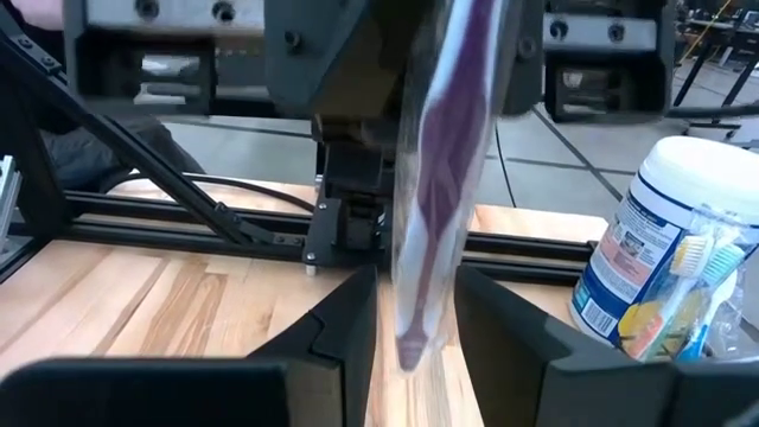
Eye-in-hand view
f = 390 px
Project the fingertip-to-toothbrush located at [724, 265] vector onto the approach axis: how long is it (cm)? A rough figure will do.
14
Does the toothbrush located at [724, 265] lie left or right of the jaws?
right
